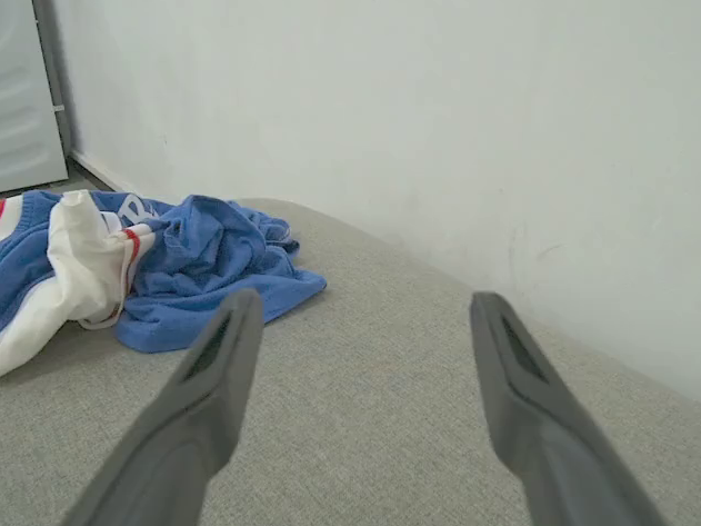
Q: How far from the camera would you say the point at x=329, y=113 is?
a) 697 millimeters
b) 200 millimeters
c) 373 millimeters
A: a)
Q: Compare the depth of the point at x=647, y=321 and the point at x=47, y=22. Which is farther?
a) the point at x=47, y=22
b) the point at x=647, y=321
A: a)
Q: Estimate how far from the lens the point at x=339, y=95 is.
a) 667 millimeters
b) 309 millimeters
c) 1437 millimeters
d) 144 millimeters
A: a)
